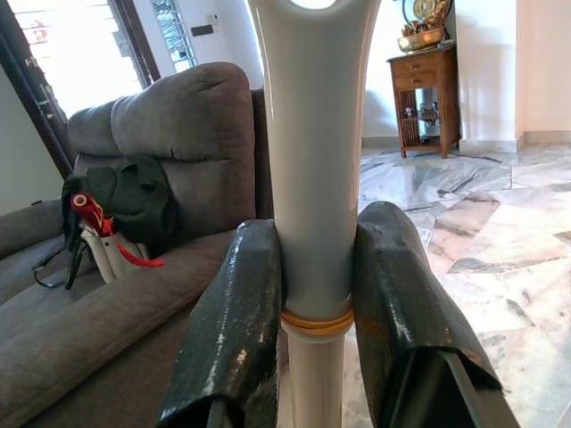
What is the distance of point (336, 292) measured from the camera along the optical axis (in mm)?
91

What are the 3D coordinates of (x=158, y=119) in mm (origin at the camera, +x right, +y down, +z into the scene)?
(-320, -233, 909)

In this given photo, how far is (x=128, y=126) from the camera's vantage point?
1092mm

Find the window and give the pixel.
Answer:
(62, 53)

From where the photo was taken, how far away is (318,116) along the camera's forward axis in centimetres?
7.0

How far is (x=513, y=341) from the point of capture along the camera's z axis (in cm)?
100.5

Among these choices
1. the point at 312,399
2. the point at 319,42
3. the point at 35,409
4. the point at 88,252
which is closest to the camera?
the point at 319,42

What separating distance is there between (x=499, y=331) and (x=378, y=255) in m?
1.188

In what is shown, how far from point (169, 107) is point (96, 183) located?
10.92 inches

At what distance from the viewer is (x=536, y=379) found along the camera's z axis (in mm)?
892

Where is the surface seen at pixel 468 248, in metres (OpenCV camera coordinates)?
(0.725, 0.141, 1.436)

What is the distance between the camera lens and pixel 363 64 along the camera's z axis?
2.82 inches

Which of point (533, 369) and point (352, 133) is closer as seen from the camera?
point (352, 133)

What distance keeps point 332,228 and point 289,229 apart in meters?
0.010

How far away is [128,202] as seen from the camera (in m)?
0.859

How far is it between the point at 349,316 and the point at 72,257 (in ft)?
3.554

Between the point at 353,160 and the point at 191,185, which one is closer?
the point at 353,160

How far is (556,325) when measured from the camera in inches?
40.01
